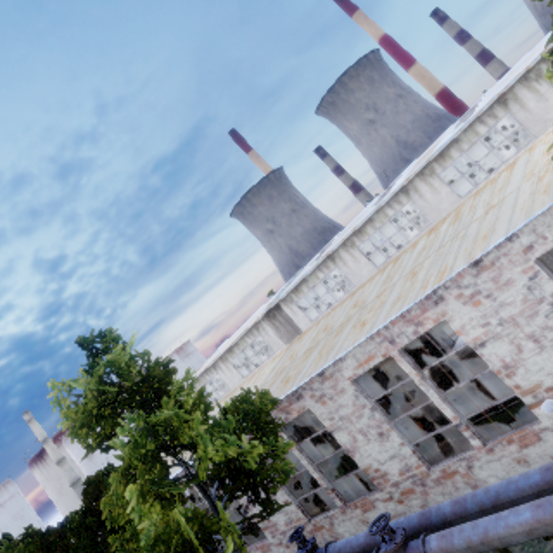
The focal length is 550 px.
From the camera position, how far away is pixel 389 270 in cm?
1997

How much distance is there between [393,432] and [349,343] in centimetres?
275

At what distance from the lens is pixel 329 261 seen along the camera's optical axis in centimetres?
4261

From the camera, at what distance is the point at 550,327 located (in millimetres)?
12997

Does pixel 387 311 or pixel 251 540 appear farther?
pixel 251 540

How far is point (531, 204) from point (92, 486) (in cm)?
1749

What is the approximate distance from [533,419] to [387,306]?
4469 millimetres

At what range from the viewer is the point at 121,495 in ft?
44.9

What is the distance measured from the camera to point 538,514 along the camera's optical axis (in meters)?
11.2

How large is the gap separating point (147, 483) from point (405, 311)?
7.70 metres

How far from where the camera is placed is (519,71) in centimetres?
3135

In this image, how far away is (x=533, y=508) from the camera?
11340mm

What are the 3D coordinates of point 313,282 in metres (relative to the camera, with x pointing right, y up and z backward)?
(2.69, -0.26, -44.19)

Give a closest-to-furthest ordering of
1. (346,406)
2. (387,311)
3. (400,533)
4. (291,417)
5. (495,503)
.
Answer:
(495,503) < (400,533) < (387,311) < (346,406) < (291,417)

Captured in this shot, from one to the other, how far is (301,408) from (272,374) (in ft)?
16.8

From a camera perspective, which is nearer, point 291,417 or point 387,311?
point 387,311

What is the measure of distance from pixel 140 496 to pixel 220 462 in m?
2.24

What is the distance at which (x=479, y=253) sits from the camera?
42.8ft

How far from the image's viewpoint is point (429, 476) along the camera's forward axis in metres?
16.6

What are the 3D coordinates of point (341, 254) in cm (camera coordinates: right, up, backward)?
(460, 180, -4182)

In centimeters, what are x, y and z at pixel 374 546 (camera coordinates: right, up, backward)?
(239, -684, -1541)

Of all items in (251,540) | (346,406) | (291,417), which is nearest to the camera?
(346,406)
